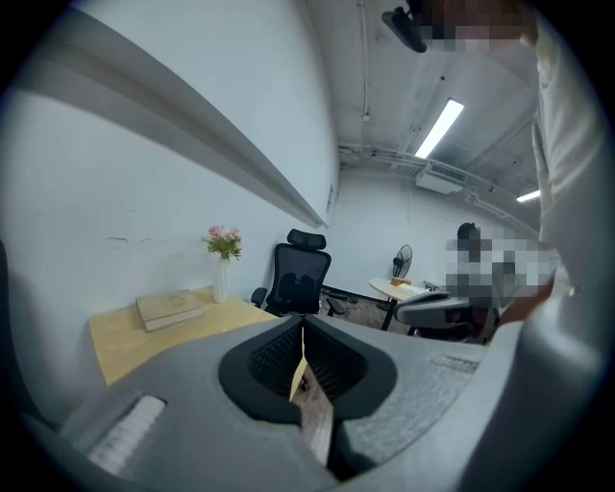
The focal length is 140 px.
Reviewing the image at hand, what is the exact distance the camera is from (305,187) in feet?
4.461

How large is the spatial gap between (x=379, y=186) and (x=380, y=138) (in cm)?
126.2

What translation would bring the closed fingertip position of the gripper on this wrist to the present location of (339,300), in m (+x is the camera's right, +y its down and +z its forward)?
(0.727, 1.184, 2.913)

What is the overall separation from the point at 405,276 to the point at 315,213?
9.315ft

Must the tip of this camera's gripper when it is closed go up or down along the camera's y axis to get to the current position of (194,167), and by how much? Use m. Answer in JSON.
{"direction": "up", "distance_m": 0.380}

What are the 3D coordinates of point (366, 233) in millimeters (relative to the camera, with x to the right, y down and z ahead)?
(1479, -272, 3393)

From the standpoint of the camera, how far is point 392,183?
10.628 feet

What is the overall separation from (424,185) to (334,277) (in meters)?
3.242

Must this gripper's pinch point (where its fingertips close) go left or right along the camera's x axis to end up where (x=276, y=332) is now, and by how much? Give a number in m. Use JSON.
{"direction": "left", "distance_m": 0.025}

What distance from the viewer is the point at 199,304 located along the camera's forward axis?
18.46 inches

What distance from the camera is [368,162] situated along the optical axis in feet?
10.562

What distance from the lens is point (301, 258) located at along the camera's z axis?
1.341 metres

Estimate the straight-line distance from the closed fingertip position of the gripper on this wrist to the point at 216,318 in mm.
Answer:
574

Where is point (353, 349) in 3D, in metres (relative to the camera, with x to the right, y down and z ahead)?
(0.022, 0.049, 0.057)

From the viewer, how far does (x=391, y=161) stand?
8.984 ft

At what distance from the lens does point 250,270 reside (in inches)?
42.20

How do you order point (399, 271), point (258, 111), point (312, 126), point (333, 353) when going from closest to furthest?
1. point (333, 353)
2. point (258, 111)
3. point (312, 126)
4. point (399, 271)

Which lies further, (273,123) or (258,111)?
(273,123)

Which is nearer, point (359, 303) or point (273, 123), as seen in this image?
point (273, 123)

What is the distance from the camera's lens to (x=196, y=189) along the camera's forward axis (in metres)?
0.528

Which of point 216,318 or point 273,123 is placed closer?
point 216,318

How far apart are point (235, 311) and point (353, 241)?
326.7 centimetres

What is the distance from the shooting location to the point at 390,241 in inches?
127.81

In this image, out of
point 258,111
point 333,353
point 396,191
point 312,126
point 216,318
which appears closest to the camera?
point 333,353

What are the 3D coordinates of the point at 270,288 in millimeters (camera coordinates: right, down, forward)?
(-378, 474, 1476)

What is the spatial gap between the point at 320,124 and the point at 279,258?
1548 millimetres

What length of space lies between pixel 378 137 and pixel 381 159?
0.555 m
